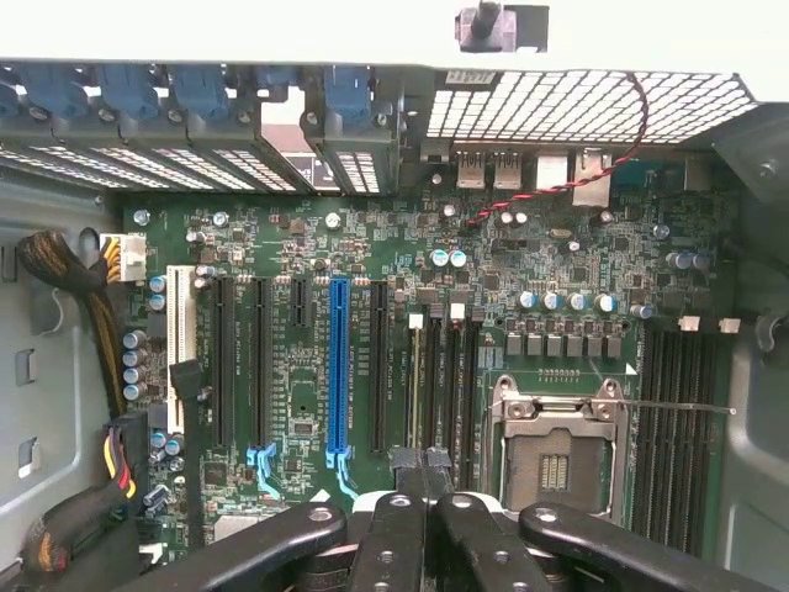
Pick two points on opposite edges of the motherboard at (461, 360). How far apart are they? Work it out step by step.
Real span ≈ 30.9 cm
Edge pixels: (127, 363), (719, 358)
Span in the image = √((719 − 127)² + (363 − 358)²) = 592 px
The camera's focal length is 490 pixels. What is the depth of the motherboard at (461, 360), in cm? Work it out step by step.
Depth = focal length × real span ÷ span in the image = 490 × 30.9 ÷ 592 = 25.6 cm
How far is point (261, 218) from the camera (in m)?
0.25
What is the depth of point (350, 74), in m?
0.13
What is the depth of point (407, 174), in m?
0.25
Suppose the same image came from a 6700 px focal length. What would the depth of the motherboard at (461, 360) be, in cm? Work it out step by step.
Depth = focal length × real span ÷ span in the image = 6700 × 30.9 ÷ 592 = 349.7 cm
